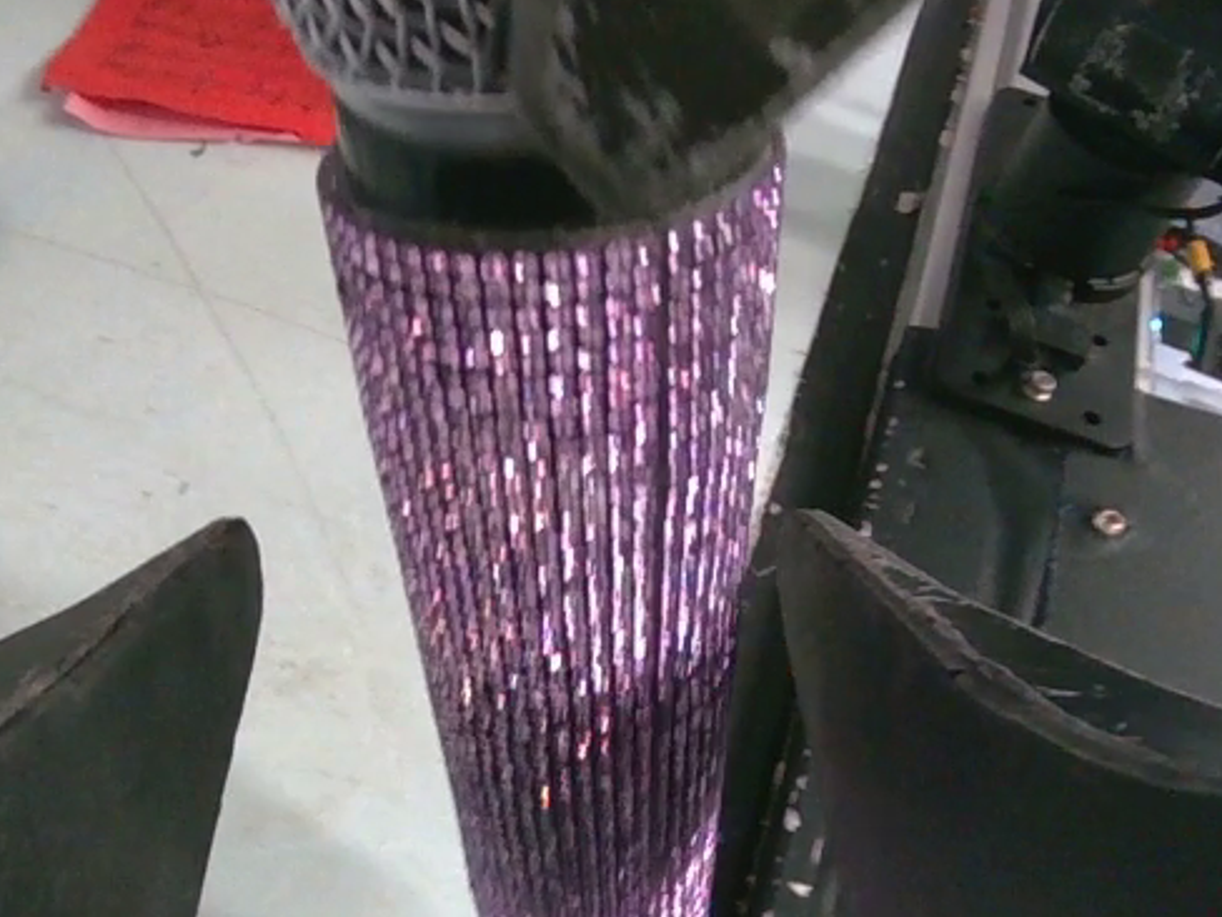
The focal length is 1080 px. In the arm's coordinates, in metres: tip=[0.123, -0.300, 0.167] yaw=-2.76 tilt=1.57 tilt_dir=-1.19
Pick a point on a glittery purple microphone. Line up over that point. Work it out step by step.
Glittery purple microphone: at (557, 344)
Going straight down, the gripper lands at: (456, 878)
Gap right in the image ≈ -0.003 m
Gap up in the image ≈ -0.028 m, after correcting for the viewing angle (in raw pixels, the point is above the landing spot)
Image right, in the arm's axes = (cos(yaw), sin(yaw)) = (cos(-2.76), sin(-2.76)) = (-0.928, -0.372)
Image up, in the arm's axes = (-sin(yaw), cos(yaw)) = (0.372, -0.928)
Move = gap right * image right + gap up * image up = -0.003 * (-0.928, -0.372) + (-0.028) * (0.372, -0.928) = (-0.008, 0.027) m
New position = tip + move = (0.123, -0.300) + (-0.008, 0.027) = (0.115, -0.273) m
Length of the move = sqrt((-0.008)^2 + 0.027^2) = 0.028 m
Lined up before moving (within 0.02 m)? 0.028 >= 0.02, so no
